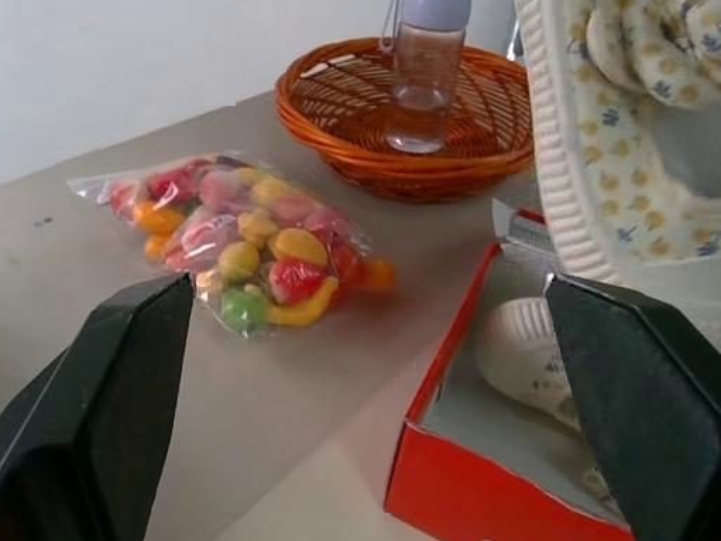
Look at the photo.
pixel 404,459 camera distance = 23.4 centimetres
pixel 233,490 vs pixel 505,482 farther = pixel 233,490
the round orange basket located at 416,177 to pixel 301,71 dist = 17.8 centimetres
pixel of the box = 483,504
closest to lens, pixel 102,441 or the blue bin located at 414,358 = not in this picture
